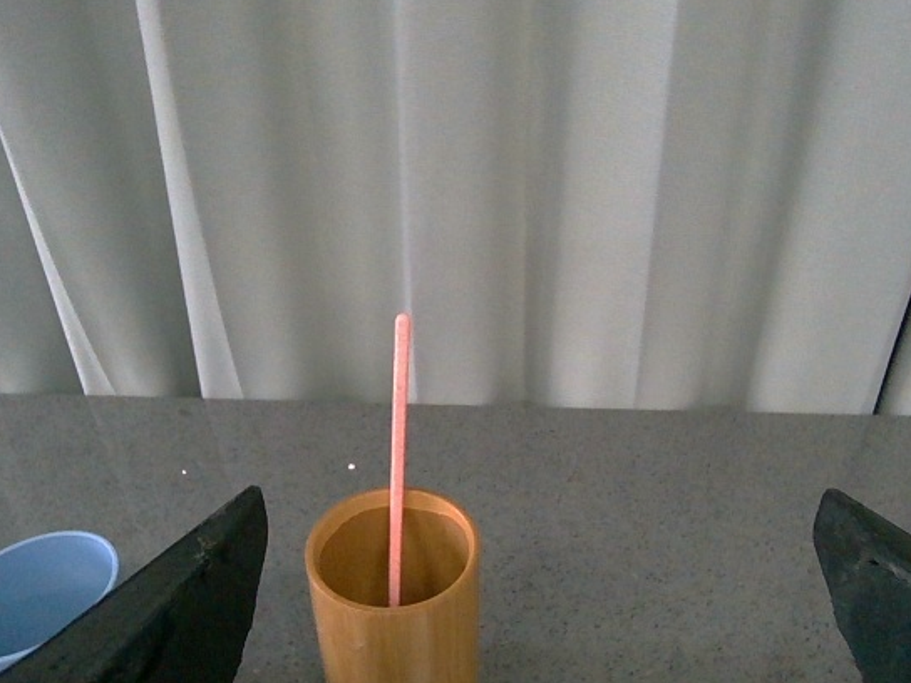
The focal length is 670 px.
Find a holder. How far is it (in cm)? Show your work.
Position in the image: (391, 630)
Endpoints: (315, 619), (478, 619)
Size in pixels = 478 - 315 = 163 px
Actual size ~ 7.5 cm
Distance = focal length * actual size / size in pixels = 670 * 7.5 / 163 = 30.8 cm
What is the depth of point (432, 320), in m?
0.60
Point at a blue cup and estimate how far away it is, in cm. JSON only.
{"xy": [22, 603], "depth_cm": 35.2}
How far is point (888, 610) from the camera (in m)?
0.08
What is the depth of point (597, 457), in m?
0.57
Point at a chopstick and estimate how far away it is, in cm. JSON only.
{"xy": [397, 449], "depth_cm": 33.5}
